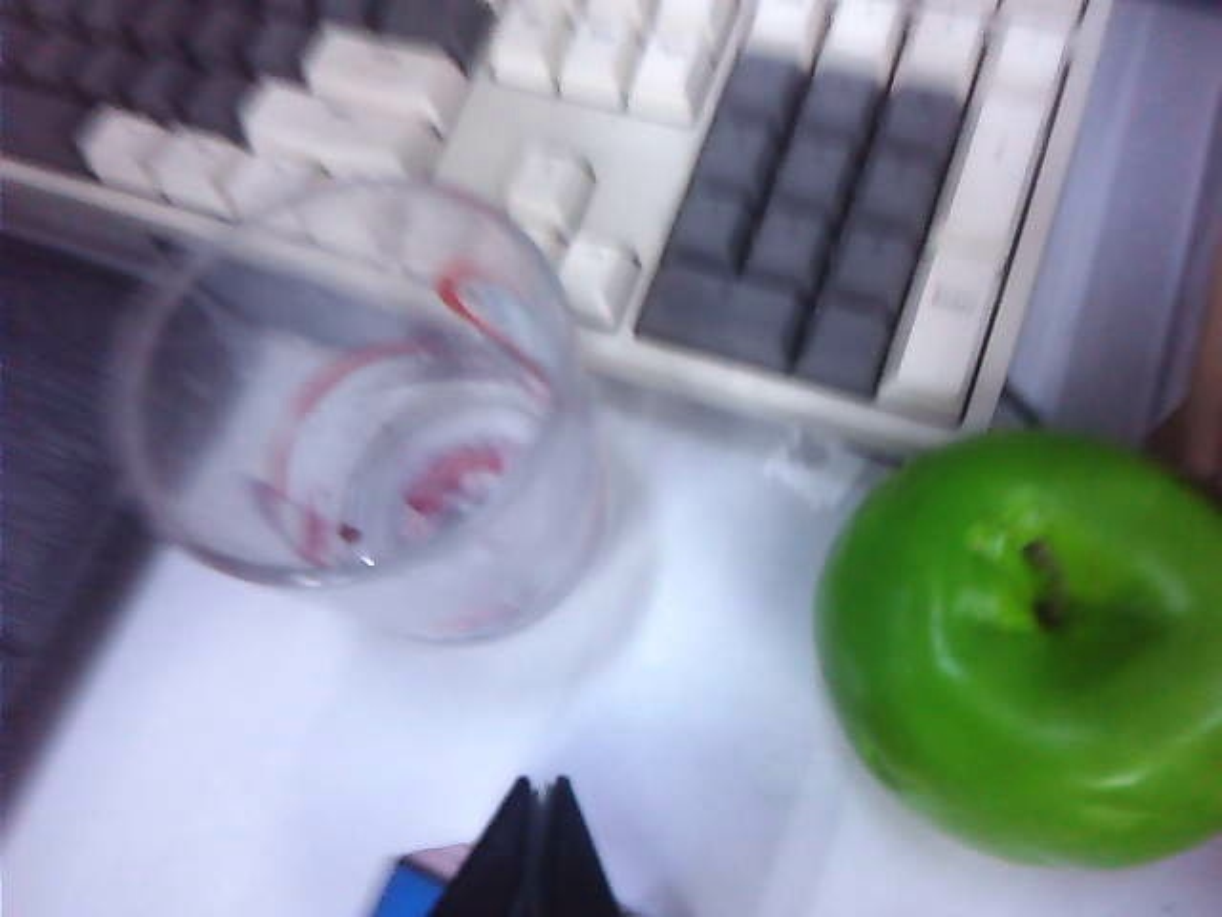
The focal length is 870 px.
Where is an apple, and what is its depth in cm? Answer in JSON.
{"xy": [1020, 600], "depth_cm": 14.5}
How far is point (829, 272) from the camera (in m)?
0.20
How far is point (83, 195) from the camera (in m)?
0.24
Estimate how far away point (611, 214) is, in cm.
21.3
